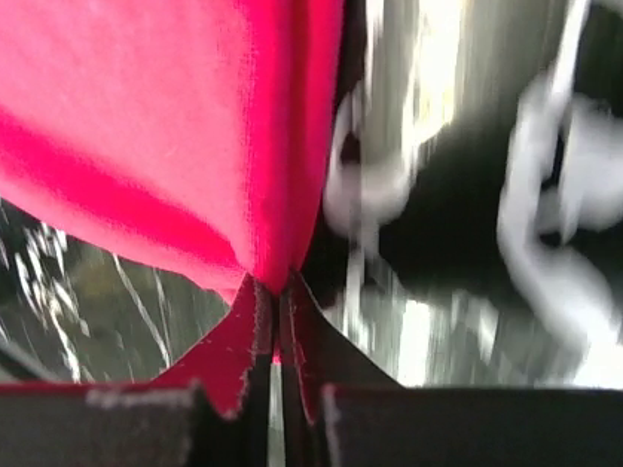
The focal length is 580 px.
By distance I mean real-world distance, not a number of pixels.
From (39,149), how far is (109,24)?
0.066 m

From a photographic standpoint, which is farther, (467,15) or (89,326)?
(89,326)

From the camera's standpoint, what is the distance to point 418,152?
11.3 centimetres

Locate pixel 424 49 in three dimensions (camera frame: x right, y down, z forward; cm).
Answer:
(2.0, -3.2, 10.2)

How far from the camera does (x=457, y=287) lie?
12.5cm

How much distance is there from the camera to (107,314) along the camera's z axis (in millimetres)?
236

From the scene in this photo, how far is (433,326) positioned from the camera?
5.29 inches

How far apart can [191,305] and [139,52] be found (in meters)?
0.087

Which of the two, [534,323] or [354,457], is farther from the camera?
[534,323]

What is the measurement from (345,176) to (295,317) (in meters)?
0.035

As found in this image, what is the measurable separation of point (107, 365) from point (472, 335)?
0.189 m

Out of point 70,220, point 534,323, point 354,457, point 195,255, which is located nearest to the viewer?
point 354,457

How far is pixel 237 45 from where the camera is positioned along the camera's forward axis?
11.8cm

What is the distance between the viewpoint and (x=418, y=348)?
141 mm

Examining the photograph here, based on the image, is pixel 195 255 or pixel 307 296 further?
pixel 195 255

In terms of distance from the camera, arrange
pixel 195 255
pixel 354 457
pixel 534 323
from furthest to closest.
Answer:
pixel 195 255 > pixel 534 323 > pixel 354 457

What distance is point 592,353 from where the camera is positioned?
0.373 feet

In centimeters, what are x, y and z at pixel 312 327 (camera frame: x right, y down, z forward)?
(0.0, 1.6, 10.3)

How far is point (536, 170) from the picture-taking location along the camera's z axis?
0.334ft

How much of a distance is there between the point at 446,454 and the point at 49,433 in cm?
2.2

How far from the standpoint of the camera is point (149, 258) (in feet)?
0.565

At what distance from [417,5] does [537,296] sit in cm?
5.9

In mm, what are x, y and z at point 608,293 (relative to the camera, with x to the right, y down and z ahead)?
(53, 11, 106)
